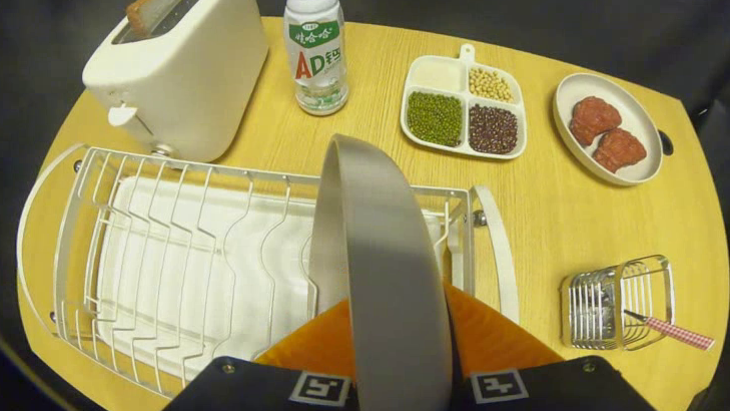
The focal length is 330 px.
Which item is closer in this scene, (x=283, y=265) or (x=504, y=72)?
(x=283, y=265)

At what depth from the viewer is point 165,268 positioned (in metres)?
0.283

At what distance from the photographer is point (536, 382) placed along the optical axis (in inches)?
2.53

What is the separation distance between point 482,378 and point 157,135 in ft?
1.026

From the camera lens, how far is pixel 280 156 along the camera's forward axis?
0.345 m

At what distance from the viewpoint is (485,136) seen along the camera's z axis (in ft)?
1.147

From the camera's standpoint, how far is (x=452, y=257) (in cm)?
29.8

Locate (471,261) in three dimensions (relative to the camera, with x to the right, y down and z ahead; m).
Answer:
(0.078, 0.050, 0.235)

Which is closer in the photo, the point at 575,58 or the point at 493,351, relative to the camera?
the point at 493,351

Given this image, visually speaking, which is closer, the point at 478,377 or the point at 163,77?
the point at 478,377

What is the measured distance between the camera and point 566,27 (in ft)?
1.441

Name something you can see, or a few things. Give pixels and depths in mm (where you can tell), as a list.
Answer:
- grey plate (385, 269): 94 mm
- small wire basket (619, 302)
- wooden table (564, 219): 326 mm
- spoon (669, 330)
- white wire dish rack (163, 261)
- bottle (315, 39): 253 mm

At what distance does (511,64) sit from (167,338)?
1.959 feet

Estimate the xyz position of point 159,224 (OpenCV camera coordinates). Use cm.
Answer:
(-21.8, 3.0, 29.8)

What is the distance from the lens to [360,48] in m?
0.413

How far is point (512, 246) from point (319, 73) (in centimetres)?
28.1

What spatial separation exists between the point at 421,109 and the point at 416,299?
0.314 meters

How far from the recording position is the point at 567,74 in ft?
1.350
